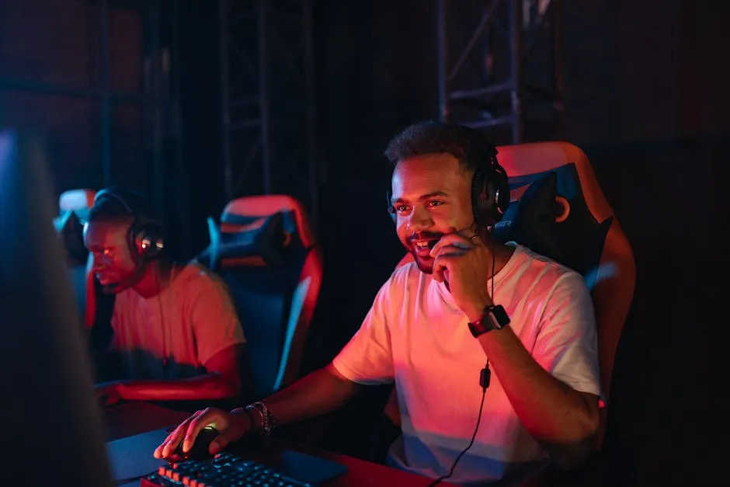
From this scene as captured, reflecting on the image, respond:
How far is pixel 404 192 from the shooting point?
50.4 inches

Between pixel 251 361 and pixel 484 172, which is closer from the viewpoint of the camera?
pixel 484 172

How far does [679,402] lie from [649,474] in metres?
0.22

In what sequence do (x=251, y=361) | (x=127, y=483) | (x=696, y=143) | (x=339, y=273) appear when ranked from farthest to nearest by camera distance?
(x=339, y=273), (x=251, y=361), (x=696, y=143), (x=127, y=483)

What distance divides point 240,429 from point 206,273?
0.87m

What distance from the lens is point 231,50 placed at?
13.4 feet

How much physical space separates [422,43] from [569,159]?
305cm

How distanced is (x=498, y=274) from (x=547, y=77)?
2.80 metres

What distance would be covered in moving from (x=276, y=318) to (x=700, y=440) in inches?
44.3

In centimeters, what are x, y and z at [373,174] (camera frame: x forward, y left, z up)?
(423, -5, 45)

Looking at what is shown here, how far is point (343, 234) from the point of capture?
2.51 m

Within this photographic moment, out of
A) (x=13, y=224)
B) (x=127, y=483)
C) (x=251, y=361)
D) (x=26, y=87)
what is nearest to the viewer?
(x=13, y=224)

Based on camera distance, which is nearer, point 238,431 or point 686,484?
point 238,431

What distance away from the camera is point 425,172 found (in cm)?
127

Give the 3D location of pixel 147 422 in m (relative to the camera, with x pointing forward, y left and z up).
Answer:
(1.26, 0.43, -0.35)

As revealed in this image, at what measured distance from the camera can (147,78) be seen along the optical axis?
405cm

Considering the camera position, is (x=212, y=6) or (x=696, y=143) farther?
(x=212, y=6)

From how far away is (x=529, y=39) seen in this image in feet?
11.9

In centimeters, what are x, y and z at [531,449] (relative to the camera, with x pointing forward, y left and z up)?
(120, -31, -38)

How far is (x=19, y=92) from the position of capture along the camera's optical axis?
3596 mm

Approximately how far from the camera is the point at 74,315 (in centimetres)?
34

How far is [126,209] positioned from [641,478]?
1560 mm

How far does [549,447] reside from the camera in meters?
1.04
